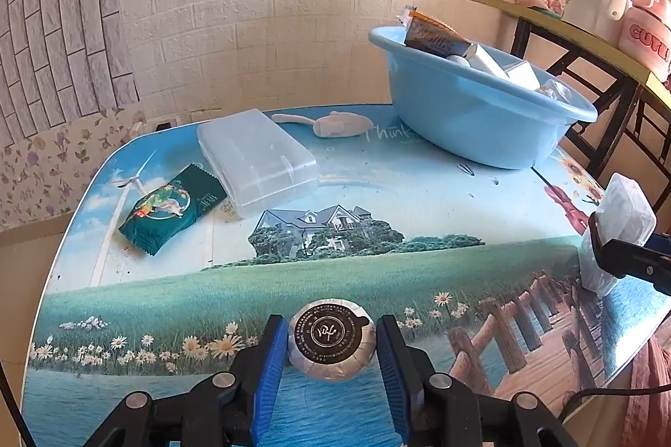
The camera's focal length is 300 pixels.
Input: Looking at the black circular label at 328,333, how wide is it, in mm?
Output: Approx. 28 mm.
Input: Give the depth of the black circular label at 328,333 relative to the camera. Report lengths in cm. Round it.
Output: Approx. 12 cm.
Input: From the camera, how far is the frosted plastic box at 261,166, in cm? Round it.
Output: Approx. 18 cm.
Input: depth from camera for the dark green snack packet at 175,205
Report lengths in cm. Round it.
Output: Approx. 19 cm.
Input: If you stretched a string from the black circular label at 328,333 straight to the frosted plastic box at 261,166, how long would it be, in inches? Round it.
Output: Approx. 4 in.
